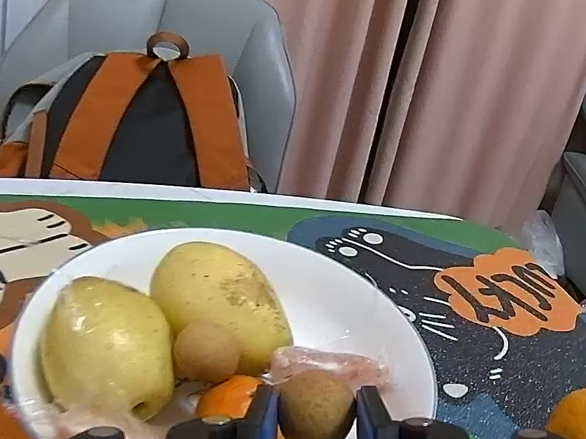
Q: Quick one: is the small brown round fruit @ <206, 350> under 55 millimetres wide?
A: yes
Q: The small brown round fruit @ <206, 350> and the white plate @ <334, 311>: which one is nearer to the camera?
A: the small brown round fruit
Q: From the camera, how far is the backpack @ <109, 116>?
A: 0.617 metres
